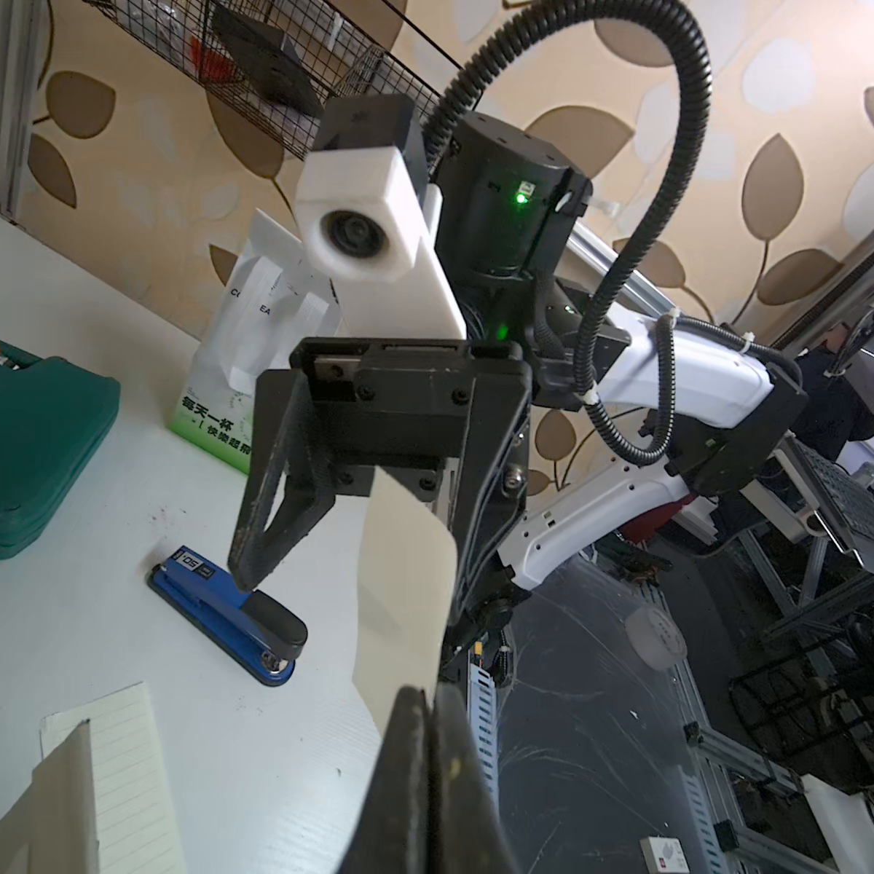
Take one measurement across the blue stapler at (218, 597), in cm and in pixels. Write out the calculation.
Real size ≈ 14.4 cm
Edges: (170, 555), (294, 662)
Size in the image = √((294 − 170)² + (662 − 555)²) = 164 px
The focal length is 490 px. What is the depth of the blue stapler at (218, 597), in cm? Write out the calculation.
Distance from the camera = focal length × real size ÷ size in the image = 490 × 14.4 ÷ 164 = 43.0 cm
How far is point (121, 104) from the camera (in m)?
0.631
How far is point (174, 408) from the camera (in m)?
0.601
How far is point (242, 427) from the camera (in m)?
0.558
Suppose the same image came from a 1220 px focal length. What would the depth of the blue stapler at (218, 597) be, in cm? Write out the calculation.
Distance from the camera = focal length × real size ÷ size in the image = 1220 × 14.4 ÷ 164 = 107.1 cm
